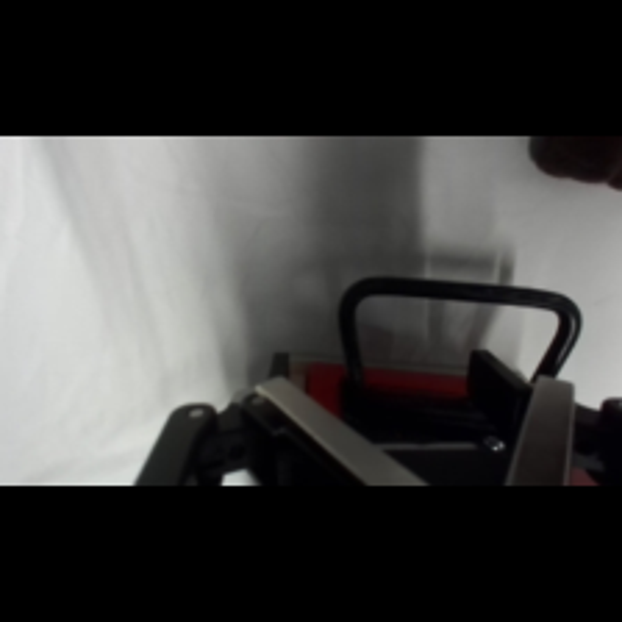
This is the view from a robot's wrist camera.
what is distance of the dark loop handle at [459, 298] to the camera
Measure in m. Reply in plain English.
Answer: 0.18 m.
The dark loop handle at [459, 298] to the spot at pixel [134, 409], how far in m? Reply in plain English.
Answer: Straight line: 0.21 m.
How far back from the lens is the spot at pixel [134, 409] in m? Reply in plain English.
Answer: The spot at pixel [134, 409] sits about 0.22 m away.
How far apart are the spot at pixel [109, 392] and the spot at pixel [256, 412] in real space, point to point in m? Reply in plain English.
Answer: Around 0.16 m, point to point.
